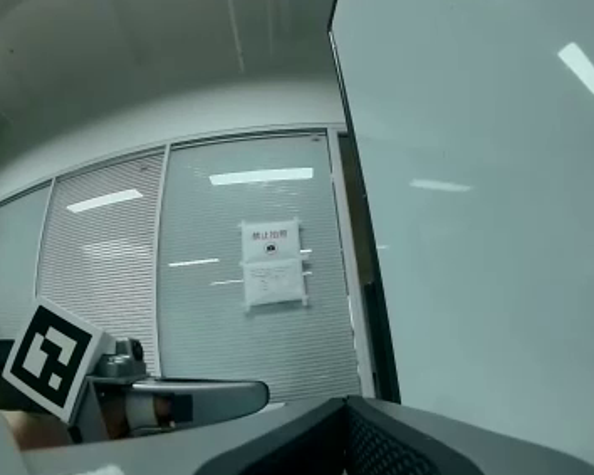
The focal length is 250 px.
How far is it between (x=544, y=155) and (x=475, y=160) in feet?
0.163

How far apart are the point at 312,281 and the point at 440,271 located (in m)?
1.133

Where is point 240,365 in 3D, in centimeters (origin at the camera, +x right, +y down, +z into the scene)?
(-29.9, 62.0, 117.2)

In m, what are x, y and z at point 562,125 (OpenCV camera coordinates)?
(0.113, -0.057, 0.073)

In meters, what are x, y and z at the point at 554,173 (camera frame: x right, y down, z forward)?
(0.114, -0.035, 0.080)

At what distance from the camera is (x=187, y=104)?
5.730 ft

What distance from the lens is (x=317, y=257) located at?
1.330 metres

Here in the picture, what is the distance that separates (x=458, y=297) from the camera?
6.02 inches

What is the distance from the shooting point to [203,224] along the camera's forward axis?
143.0 cm

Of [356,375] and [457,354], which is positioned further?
[356,375]

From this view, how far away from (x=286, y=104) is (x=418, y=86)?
66.02 inches

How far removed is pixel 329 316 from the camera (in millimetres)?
1226

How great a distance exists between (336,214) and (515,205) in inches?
51.72

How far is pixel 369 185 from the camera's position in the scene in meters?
0.312

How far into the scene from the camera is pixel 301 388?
3.657ft

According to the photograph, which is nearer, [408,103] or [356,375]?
[408,103]

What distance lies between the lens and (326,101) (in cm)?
167.3

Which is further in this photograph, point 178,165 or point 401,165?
point 178,165

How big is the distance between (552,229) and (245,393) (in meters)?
0.204

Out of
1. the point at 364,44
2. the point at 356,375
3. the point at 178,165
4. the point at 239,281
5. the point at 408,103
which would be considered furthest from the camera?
the point at 178,165

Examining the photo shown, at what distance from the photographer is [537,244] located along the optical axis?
0.091 metres

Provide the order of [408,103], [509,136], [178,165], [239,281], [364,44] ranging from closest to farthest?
[509,136] → [408,103] → [364,44] → [239,281] → [178,165]

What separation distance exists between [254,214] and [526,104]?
138.3cm
